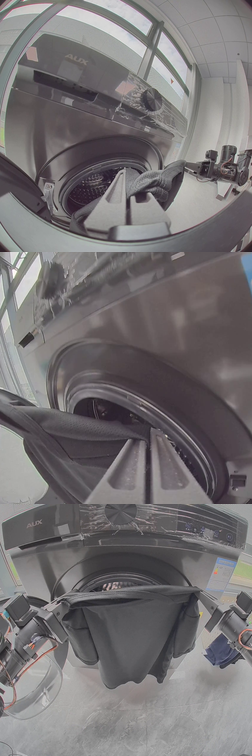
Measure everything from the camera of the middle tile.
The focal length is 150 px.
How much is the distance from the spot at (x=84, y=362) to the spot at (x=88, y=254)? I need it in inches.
5.7 in.

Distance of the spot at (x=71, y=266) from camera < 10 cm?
No.

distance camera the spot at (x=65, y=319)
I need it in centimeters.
20.3 cm.

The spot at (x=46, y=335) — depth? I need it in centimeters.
25.6 cm.

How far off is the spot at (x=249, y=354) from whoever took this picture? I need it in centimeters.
9.5 cm.

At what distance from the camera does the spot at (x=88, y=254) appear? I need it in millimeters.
135 mm.

